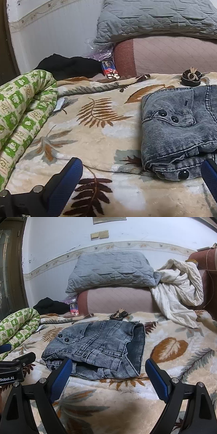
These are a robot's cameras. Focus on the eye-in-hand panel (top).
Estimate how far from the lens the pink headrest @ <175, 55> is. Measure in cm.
51.9 cm.
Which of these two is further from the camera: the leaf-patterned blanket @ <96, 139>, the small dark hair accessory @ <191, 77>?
The small dark hair accessory.
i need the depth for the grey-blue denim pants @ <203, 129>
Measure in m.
0.162 m.
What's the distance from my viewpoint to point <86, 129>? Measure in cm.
34.1 cm.
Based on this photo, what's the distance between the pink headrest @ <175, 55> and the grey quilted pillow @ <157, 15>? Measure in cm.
19.1 cm.
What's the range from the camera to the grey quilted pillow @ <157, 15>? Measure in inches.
18.9 in.
